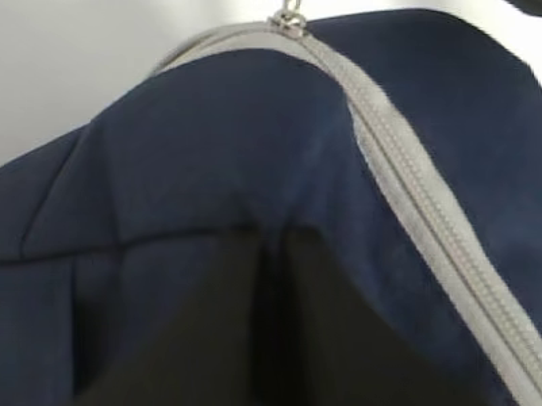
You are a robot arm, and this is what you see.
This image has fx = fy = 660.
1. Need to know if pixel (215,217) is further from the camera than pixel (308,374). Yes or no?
Yes.
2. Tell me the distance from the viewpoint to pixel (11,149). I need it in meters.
0.29 meters.
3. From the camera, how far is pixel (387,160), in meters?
0.14 meters.
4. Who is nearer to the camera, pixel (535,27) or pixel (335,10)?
Pixel (335,10).
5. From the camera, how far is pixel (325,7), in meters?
0.41 meters.
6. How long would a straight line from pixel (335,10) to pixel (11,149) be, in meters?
0.22 meters.
